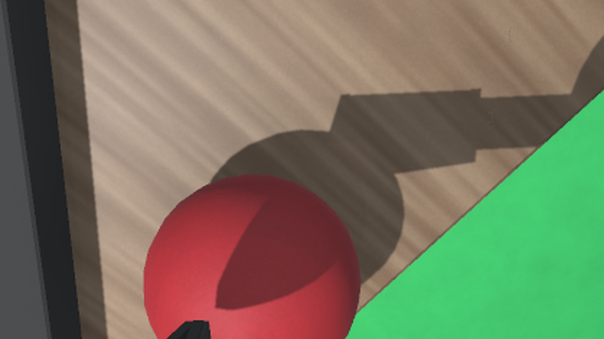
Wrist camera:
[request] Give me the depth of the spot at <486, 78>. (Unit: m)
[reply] About 0.160 meters from the camera.
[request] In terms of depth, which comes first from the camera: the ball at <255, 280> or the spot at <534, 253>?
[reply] The ball at <255, 280> is the nearer one.
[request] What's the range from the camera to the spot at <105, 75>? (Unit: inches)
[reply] Maybe 6.3 inches.
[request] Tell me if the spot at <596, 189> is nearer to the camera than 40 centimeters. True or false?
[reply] False.
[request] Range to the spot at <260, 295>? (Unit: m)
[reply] 0.121 meters.
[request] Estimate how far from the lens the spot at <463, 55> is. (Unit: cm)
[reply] Estimated at 15.8 centimeters.
